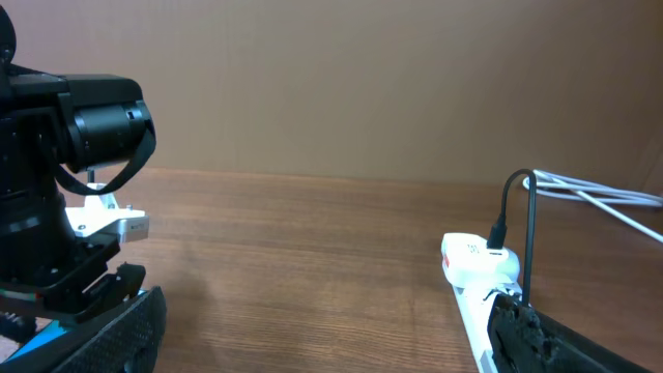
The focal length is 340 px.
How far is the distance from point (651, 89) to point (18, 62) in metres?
1.083

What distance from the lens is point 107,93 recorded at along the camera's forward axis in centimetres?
24.6

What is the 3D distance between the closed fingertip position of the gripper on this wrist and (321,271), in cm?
30.9

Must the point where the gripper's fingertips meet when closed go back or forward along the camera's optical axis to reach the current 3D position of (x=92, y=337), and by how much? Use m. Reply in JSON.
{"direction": "back", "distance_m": 0.028}

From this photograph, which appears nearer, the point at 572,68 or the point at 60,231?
the point at 60,231

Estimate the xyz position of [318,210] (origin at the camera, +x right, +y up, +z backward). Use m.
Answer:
(-0.015, -0.039, -0.528)

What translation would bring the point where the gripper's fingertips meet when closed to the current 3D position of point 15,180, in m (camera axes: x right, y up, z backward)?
(-0.198, 0.038, -0.115)

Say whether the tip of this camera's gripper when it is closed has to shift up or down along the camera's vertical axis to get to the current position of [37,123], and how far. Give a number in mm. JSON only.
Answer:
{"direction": "up", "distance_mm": 75}

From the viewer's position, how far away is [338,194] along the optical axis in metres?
0.582

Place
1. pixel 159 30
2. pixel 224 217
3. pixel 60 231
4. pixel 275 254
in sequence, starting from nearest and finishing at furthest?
pixel 60 231
pixel 275 254
pixel 224 217
pixel 159 30

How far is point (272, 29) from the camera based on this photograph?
1.786 feet

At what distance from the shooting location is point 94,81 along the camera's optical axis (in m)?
0.239

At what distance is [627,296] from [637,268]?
73 mm

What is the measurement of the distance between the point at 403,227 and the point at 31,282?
0.407 metres

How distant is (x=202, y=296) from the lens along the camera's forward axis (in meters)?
0.355

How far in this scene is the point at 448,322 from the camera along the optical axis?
331 millimetres

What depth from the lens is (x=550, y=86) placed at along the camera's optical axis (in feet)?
1.798

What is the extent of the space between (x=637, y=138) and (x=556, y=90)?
6.83 inches

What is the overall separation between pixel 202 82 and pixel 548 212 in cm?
62.2

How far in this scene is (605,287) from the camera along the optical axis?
0.385m

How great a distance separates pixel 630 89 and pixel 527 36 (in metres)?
0.196

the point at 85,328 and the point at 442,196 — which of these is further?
the point at 442,196

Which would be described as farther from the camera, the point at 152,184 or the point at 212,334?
the point at 152,184

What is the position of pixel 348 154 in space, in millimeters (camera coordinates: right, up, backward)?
(38, 58, -627)

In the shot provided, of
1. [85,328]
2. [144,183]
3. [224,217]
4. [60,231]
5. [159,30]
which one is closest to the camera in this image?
[85,328]

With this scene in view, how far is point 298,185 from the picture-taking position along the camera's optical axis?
1.982 ft

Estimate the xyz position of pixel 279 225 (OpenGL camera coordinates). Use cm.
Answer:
(-7.1, -5.7, -48.7)
